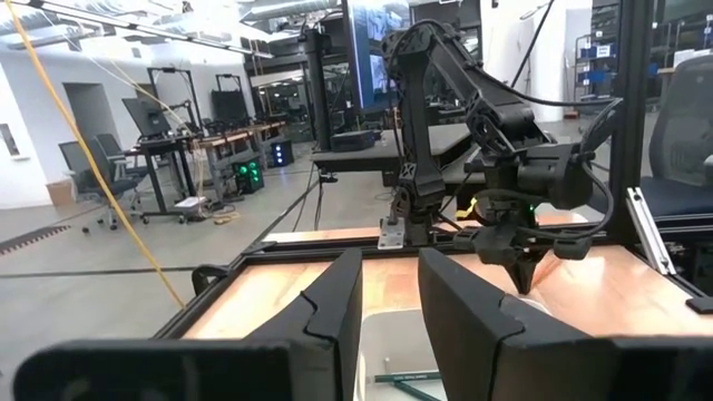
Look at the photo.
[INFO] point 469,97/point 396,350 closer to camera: Point 396,350
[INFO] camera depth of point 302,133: 5.6 meters
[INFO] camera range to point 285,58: 5.4 meters
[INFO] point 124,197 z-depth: 4.7 meters
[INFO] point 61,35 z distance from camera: 4.6 meters
